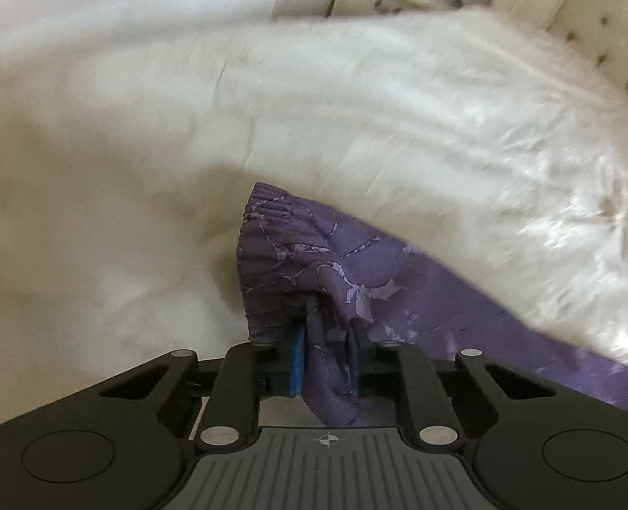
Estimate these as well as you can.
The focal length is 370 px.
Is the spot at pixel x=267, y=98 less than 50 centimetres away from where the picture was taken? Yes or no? Yes
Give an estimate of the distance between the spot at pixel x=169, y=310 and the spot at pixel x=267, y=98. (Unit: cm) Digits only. 15.8
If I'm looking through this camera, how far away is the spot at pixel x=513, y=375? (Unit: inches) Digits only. 3.1
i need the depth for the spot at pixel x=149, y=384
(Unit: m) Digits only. 0.084
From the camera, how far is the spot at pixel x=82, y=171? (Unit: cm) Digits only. 15.3
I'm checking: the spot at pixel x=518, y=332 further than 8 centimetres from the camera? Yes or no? Yes
